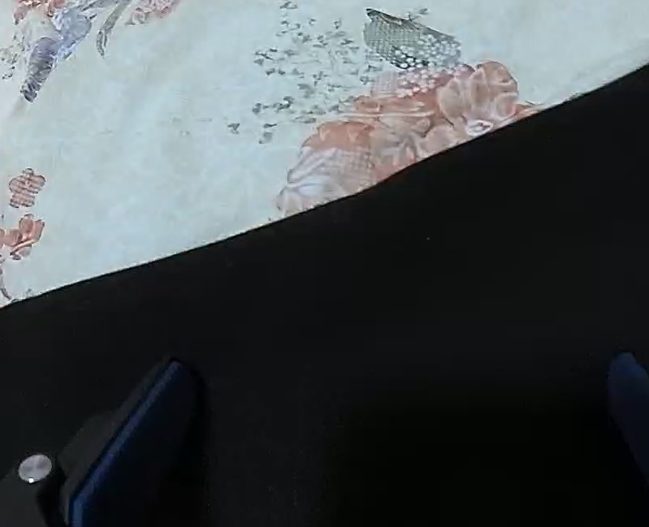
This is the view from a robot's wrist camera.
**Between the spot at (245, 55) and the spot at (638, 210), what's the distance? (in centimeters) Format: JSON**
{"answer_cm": 16.4}

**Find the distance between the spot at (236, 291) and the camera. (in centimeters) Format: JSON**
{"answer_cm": 11.8}

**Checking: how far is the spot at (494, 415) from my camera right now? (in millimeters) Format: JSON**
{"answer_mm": 98}

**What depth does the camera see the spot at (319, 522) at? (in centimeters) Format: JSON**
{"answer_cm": 9.4}

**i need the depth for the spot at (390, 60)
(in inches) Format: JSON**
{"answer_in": 7.2}

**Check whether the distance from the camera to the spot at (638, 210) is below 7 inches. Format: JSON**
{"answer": true}

